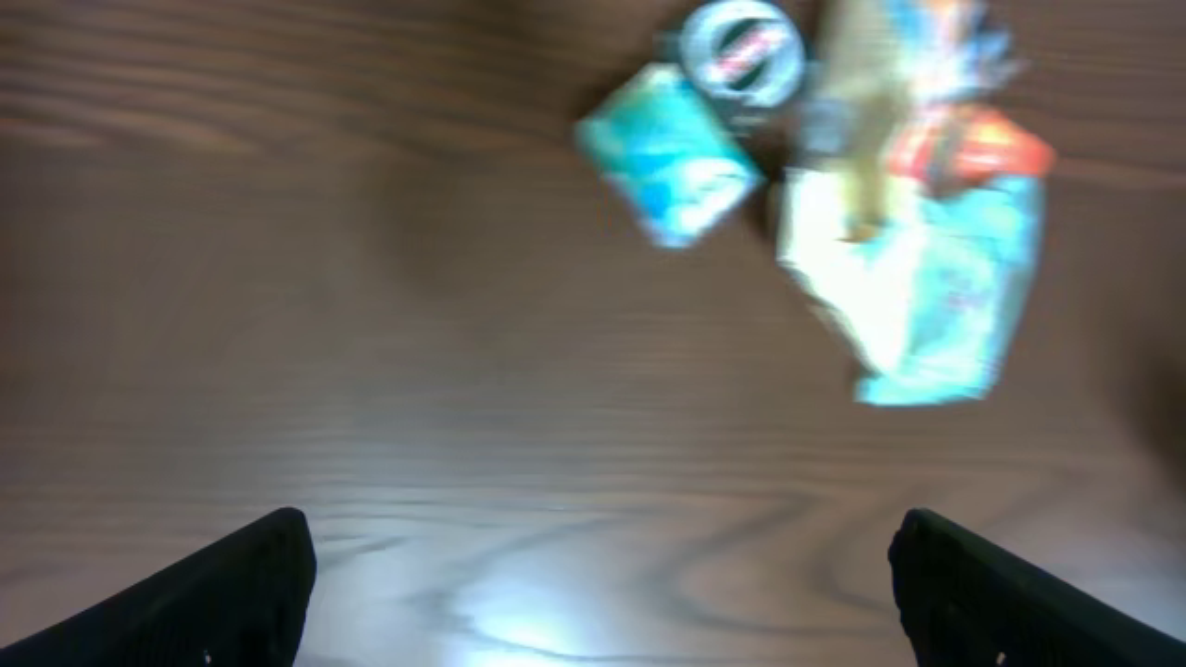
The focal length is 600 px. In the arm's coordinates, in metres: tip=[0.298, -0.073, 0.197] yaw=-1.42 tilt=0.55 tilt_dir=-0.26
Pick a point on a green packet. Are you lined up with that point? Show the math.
Green packet: pixel (656, 141)
Where the gripper would land: (494, 419)
Gap right in the picture ~ 0.069 m
Gap up in the picture ~ 0.131 m
Picture right, in the arm's axes = (cos(yaw), sin(yaw)) = (cos(-1.42), sin(-1.42)) = (0.150, -0.989)
Picture up, in the arm's axes = (-sin(yaw), cos(yaw)) = (0.989, 0.150)
Move = gap right * picture right + gap up * picture up = 0.069 * (0.150, -0.989) + 0.131 * (0.989, 0.150) = (0.140, -0.049) m
Target = tip + move = (0.298, -0.073) + (0.140, -0.049) = (0.438, -0.122) m
Distance to move = sqrt(0.140**2 + (-0.049)**2) = 0.148 m
Lined up (within 0.02 m)? 0.148 >= 0.02, so no
